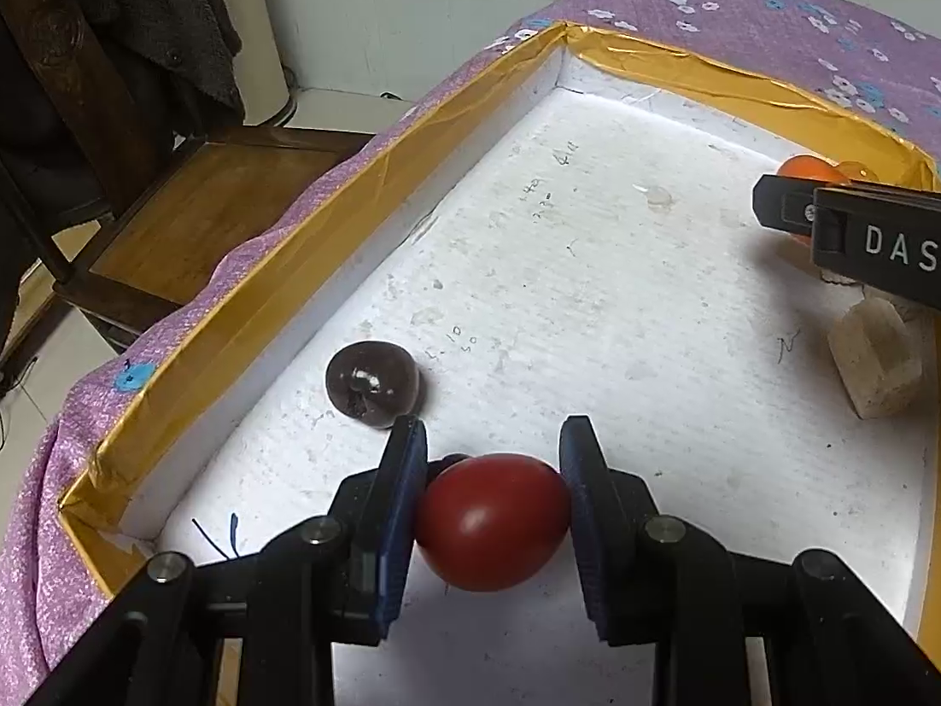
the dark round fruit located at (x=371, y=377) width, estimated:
0.027 metres.
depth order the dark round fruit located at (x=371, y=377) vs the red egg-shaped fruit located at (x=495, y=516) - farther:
The dark round fruit.
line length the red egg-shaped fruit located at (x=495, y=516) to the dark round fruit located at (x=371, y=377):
0.064 metres.
